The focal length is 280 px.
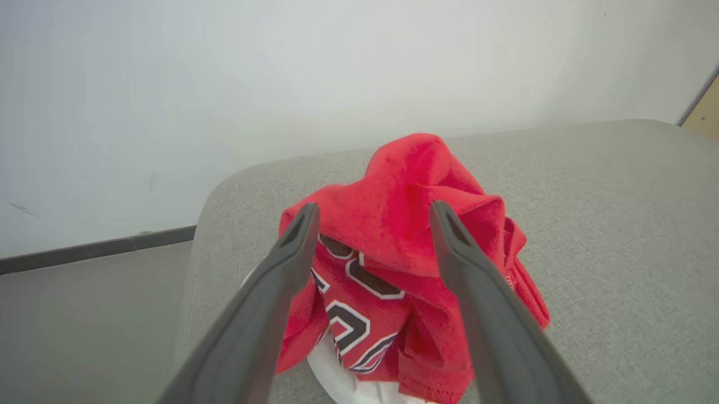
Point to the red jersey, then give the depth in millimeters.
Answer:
[364,314], 137 millimeters

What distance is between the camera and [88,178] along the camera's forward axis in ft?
1.884

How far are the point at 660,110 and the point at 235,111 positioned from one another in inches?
52.40

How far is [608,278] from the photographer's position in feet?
0.901

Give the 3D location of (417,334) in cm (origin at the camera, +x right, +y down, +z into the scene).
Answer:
(3.0, 5.9, 14.6)

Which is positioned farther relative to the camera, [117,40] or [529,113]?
[529,113]

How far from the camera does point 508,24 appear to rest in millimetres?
592

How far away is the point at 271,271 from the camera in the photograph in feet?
0.264

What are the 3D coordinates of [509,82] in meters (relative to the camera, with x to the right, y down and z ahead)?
(0.372, -0.355, 0.691)

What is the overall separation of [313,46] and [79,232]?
704mm

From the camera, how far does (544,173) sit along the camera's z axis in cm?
41.4

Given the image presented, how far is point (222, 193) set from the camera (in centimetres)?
36.0

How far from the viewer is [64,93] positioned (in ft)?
1.535

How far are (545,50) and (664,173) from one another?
0.413 metres

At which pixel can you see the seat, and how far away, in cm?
(617, 224), 33.2 cm

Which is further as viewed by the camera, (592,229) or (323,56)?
(323,56)

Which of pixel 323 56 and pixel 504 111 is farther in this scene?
pixel 504 111

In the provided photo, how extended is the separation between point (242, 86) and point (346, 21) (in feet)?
0.771

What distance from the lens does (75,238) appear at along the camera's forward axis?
653mm
